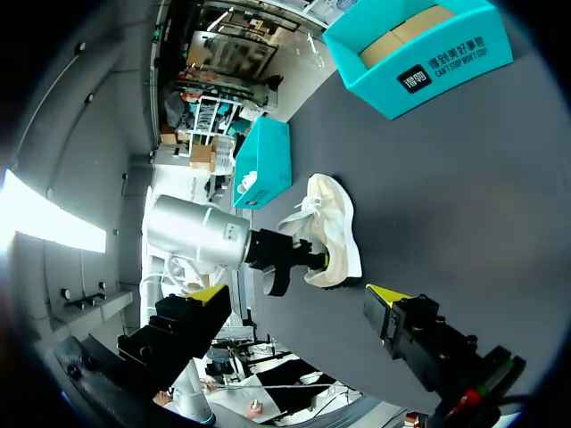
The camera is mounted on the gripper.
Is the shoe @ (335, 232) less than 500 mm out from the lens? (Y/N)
Y

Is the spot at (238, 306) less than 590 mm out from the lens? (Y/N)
N

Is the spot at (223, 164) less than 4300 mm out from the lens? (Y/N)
Y

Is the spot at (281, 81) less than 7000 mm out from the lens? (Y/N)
Y

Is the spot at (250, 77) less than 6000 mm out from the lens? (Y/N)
Y

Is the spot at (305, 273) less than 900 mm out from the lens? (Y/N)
Y

